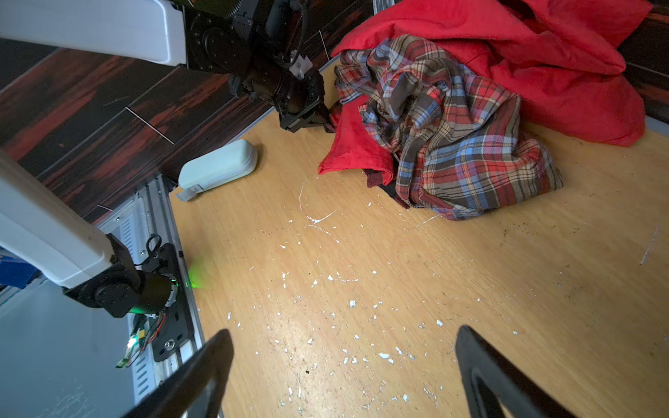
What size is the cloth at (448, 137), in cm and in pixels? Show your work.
Real size ≈ 24.9 cm
Edge pixels: (395, 38), (488, 210)
Apparent size = sqrt((488 - 395)^2 + (210 - 38)^2) = 196 px
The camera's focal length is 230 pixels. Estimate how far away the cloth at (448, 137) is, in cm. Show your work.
Depth = focal length * real size / apparent size = 230 * 24.9 / 196 = 29.2 cm
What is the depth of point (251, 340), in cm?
35.7
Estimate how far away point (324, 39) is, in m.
0.596
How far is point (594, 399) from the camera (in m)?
0.228
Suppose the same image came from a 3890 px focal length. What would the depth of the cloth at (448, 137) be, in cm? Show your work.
Depth = focal length * real size / apparent size = 3890 * 24.9 / 196 = 494.2 cm
